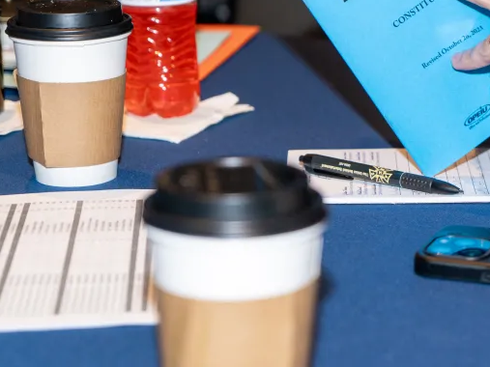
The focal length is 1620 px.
Q: How far does the black plastic cup lid at pixel (234, 200) extend at its longest?
A: 90 mm
Q: Quick one: the disposable coffee cup at pixel (72, 86) or the black plastic cup lid at pixel (234, 200), which is farther out from the camera?
A: the disposable coffee cup
